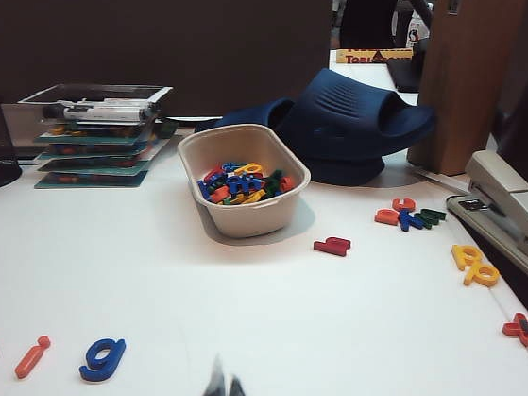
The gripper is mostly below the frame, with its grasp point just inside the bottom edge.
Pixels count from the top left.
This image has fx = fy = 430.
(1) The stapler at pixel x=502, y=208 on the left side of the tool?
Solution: Nope.
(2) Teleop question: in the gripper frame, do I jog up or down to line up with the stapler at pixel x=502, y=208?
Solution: down
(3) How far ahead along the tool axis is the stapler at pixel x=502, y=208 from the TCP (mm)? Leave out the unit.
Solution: 283
